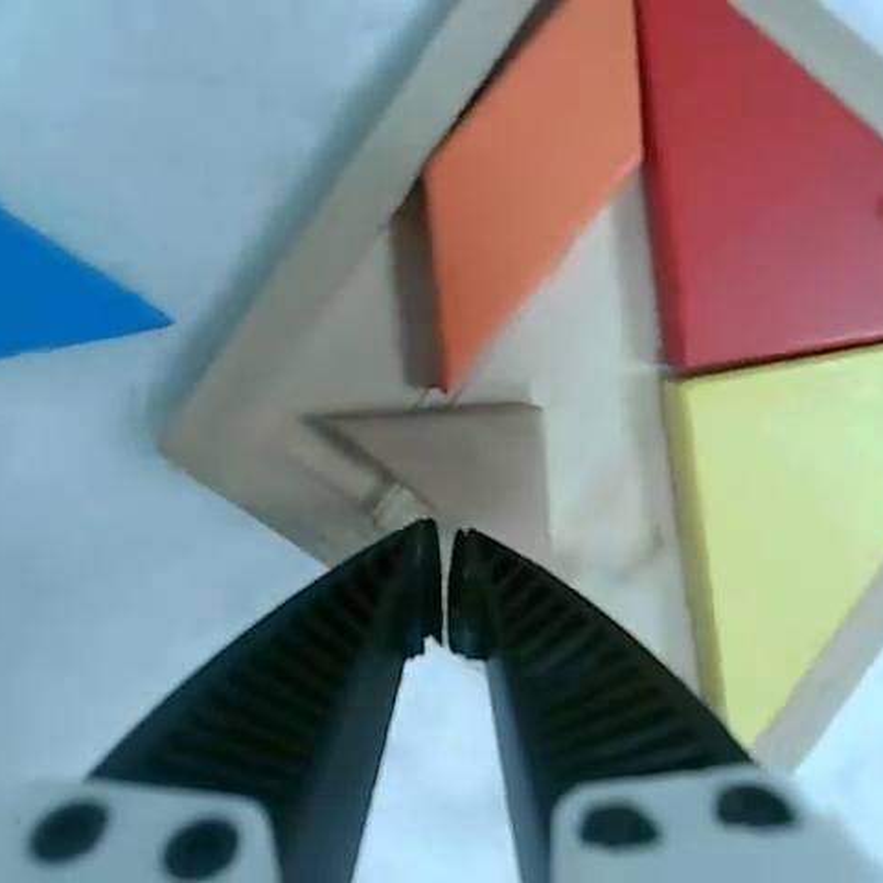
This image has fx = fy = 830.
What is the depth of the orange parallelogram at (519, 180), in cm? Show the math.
Actual size ~ 2.4 cm
Opposite edges: (452, 131), (583, 227)
Size in the image = sqrt((583 - 452)**2 + (227 - 131)**2) = 162 px
Depth = focal length * actual size / size in the image = 830 * 2.4 / 162 = 12.3 cm
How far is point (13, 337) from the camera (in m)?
0.123
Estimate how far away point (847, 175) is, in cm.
13.2
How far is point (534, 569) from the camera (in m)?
0.115
